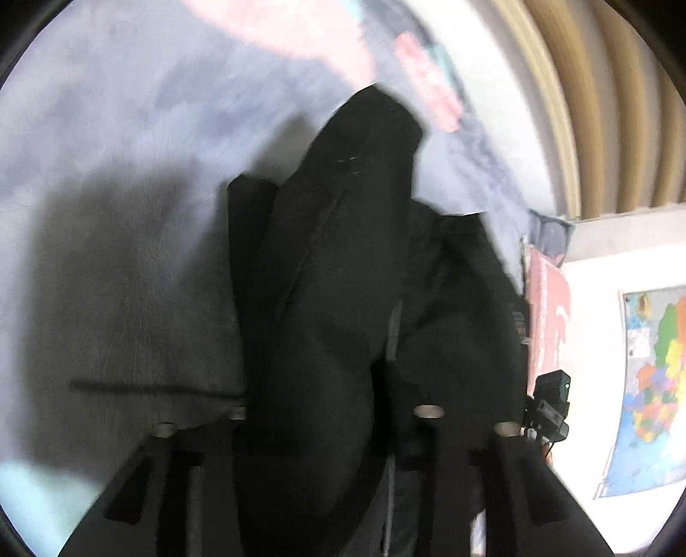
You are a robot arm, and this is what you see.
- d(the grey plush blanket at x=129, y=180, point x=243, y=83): 0.093 meters
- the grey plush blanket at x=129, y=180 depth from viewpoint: 0.083 meters
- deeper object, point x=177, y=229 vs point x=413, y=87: point x=413, y=87
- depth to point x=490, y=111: 0.492 meters
